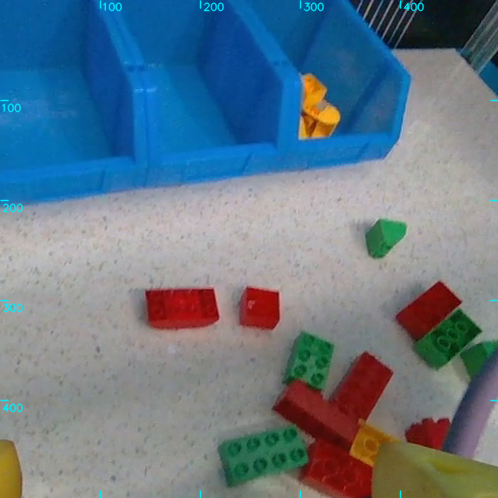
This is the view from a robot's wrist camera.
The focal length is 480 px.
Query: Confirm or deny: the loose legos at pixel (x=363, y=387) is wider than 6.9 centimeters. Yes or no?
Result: No.
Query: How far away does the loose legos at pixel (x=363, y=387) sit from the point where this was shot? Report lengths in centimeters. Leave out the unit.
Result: 41.1
